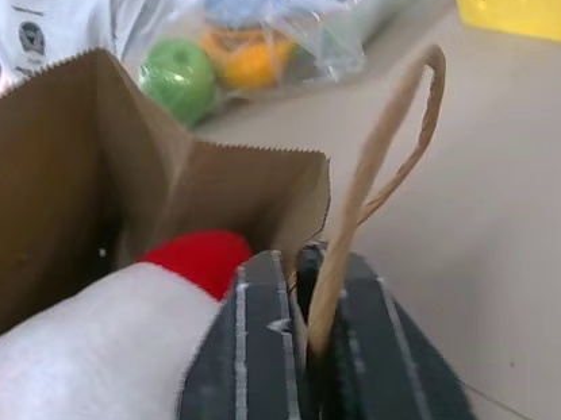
Which one is closer up, point x=188, y=170 or point x=123, y=285?

point x=123, y=285

How far does point x=49, y=353 lie from the point of view of this shot?

approx. 14.2 cm

Give me the direct distance from point x=123, y=285 to point x=198, y=397.

approx. 10.9 cm

Point x=477, y=330 or point x=198, y=397: which one is nearer the camera?

point x=198, y=397

Judging from the image, how far is point x=49, y=353 from point x=490, y=259?

approx. 19.4 cm

